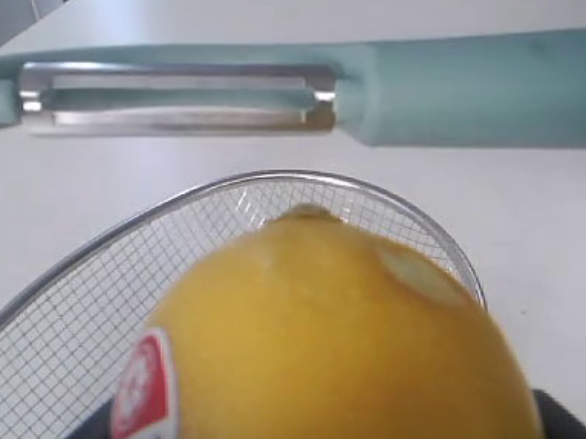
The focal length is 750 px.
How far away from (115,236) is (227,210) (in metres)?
0.068

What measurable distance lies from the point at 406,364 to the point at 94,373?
1.077 feet

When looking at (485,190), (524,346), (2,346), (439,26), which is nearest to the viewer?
(2,346)

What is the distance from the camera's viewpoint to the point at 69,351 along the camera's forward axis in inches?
15.01

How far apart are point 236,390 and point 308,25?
0.613 meters

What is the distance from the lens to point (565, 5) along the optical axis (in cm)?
67.3

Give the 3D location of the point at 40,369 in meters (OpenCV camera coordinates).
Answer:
(-0.122, 0.073, 0.370)

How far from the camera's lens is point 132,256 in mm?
407

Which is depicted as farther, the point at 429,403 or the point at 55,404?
the point at 55,404

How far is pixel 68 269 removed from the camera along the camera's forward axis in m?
0.374

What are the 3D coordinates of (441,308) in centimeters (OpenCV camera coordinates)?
(1.8, 1.1, 9.2)

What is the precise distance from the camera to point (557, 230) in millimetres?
484

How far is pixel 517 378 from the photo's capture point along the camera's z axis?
9.5 centimetres

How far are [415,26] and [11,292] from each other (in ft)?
1.320

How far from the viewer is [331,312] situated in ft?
0.284

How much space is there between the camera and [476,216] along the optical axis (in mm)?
495

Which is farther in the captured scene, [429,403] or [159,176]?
[159,176]

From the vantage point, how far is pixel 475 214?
0.497 m

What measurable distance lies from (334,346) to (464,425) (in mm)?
17

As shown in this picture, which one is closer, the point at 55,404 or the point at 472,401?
the point at 472,401

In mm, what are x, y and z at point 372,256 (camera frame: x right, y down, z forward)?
(10, 5, 96)

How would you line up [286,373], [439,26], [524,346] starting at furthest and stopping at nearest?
[439,26] > [524,346] > [286,373]
